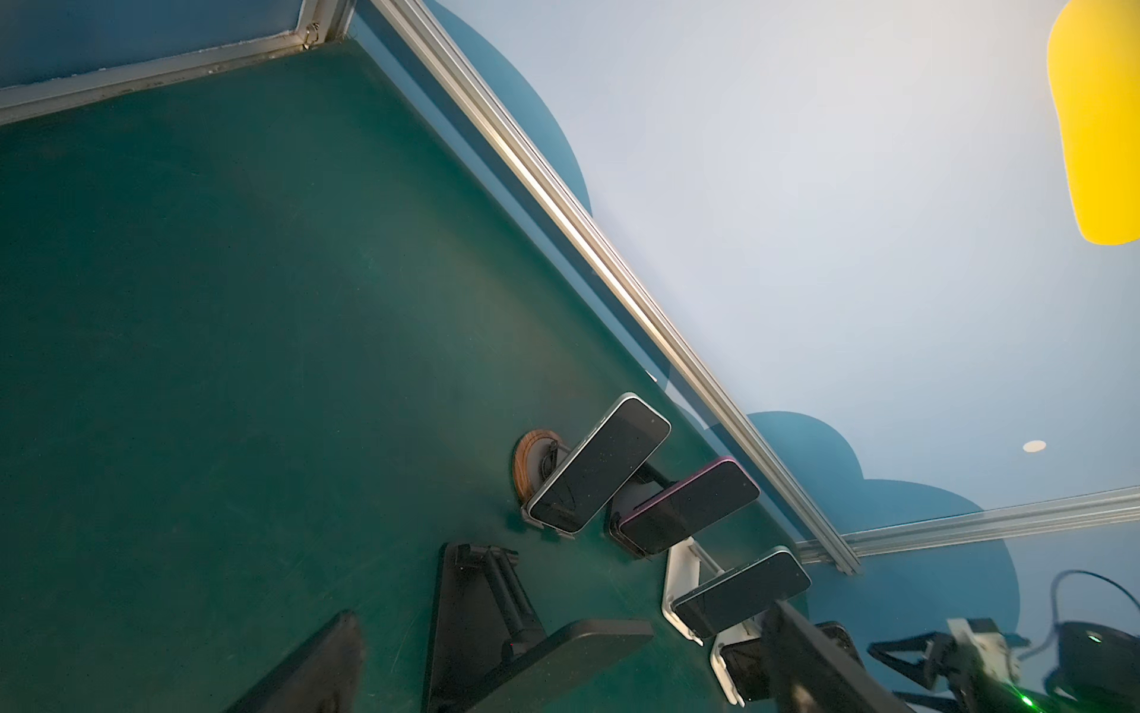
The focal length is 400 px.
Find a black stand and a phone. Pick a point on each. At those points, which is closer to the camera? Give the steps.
Black stand: pixel (516, 655), depth ≈ 22.9 cm
Phone: pixel (631, 429), depth ≈ 35.1 cm
Depths: 22.9 < 35.1
Closer to the camera: black stand
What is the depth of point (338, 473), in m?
0.278
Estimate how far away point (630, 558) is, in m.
0.456
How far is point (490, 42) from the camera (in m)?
0.424
